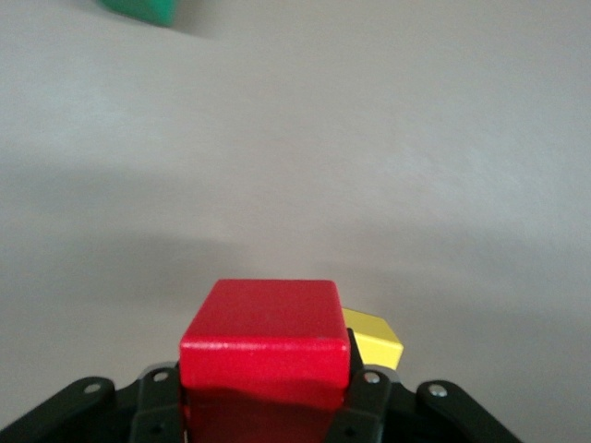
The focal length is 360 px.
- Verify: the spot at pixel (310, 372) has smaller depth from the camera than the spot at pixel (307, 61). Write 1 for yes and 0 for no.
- 1
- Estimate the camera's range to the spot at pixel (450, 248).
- About 0.294 meters from the camera.
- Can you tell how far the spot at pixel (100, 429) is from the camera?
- The depth is 0.103 meters.
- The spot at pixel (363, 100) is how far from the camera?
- The spot at pixel (363, 100) sits about 0.276 meters away.
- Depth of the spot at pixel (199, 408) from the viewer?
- It's about 0.109 meters away.
